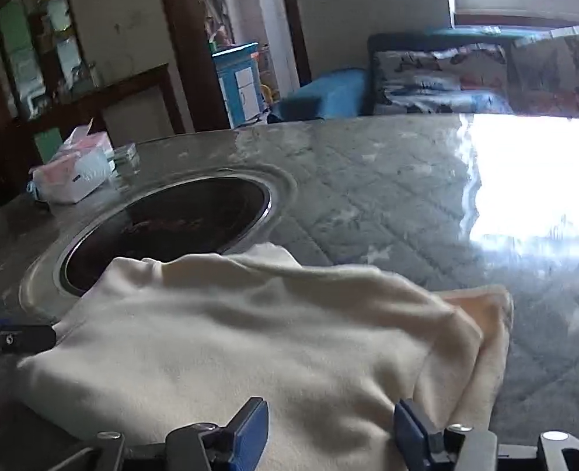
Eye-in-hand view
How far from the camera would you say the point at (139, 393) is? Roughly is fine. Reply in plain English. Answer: Looks like 190 millimetres.
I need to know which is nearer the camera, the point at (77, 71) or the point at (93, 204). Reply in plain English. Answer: That's the point at (93, 204).
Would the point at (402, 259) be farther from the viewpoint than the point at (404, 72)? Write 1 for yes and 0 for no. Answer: 0
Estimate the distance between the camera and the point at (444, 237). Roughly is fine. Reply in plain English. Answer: The camera is 300 millimetres from the point at (444, 237).
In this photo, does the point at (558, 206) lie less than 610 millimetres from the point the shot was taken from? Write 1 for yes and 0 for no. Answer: 1
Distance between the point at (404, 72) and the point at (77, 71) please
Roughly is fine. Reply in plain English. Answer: They're about 2165 millimetres apart.
